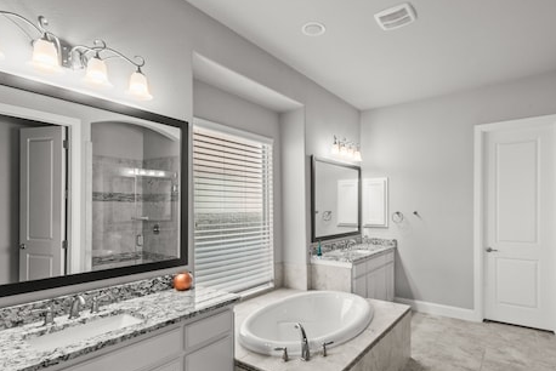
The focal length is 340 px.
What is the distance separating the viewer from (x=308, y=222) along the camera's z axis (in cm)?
349

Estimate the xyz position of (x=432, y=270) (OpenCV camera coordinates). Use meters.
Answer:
(1.89, 1.05, 3.87)

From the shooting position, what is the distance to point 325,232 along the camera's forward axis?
375 cm

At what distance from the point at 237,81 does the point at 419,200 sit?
103 inches

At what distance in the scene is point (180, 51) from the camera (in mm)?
2289

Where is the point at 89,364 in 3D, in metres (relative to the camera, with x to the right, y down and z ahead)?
(-0.72, 0.69, 1.31)

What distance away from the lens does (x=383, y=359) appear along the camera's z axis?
2.20 meters

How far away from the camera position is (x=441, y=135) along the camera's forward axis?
12.8 feet

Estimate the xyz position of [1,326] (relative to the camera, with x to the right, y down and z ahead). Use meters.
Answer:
(-1.15, 0.60, 1.47)

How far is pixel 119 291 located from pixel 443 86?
12.0 ft

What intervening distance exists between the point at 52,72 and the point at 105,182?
0.56 metres

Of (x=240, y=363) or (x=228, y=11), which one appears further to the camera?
(x=228, y=11)

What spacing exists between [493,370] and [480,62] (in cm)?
272

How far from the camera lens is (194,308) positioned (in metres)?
1.69

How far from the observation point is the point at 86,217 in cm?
182

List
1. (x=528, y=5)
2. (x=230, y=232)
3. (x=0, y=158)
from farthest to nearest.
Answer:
(x=230, y=232), (x=528, y=5), (x=0, y=158)

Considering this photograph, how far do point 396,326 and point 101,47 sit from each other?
2.61 metres

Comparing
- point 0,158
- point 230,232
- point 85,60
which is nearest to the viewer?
point 0,158

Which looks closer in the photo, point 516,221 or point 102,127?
point 102,127

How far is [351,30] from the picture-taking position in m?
2.62

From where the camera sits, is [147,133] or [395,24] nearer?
[147,133]

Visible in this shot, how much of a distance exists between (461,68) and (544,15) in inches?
35.7

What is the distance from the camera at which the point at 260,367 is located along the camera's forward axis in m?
1.81
